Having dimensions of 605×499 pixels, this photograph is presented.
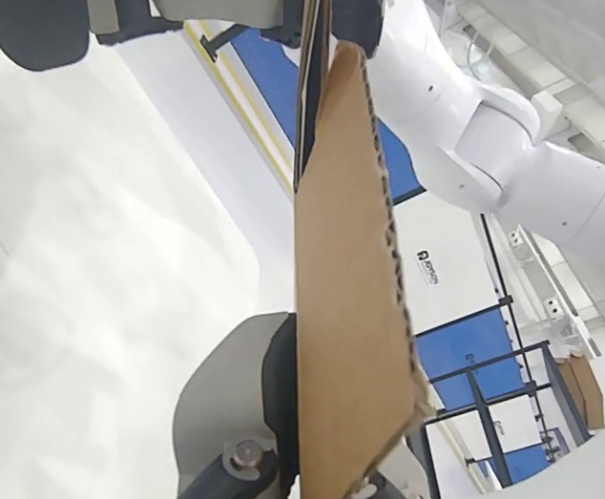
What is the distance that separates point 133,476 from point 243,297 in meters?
0.337

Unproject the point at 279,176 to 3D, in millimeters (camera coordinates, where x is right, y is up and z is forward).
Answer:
(-157, 478, 3239)

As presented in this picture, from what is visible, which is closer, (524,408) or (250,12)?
(250,12)

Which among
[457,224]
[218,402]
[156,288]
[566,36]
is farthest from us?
[566,36]

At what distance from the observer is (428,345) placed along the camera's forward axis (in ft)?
12.596

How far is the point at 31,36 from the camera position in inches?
7.40

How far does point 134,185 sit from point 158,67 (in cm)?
198.8

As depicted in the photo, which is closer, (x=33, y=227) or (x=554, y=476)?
(x=33, y=227)

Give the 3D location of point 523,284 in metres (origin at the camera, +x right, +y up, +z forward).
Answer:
(2.214, -0.340, 4.575)

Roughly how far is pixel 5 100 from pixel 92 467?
0.279 m

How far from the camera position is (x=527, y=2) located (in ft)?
20.343

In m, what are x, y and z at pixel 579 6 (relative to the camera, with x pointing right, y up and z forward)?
(3.129, 2.733, 5.637)

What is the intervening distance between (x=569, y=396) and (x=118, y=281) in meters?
1.785

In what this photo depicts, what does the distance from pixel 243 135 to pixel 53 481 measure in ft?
9.502

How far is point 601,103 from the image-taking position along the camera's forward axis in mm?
5566

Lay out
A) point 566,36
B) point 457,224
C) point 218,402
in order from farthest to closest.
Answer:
1. point 566,36
2. point 457,224
3. point 218,402

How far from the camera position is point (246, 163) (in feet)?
9.298

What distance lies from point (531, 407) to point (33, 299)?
4.217m

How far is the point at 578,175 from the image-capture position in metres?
0.455

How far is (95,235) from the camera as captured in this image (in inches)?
15.42

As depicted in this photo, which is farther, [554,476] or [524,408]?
[524,408]

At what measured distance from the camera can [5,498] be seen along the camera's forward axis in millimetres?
216

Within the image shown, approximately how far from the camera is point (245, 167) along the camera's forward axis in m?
2.773
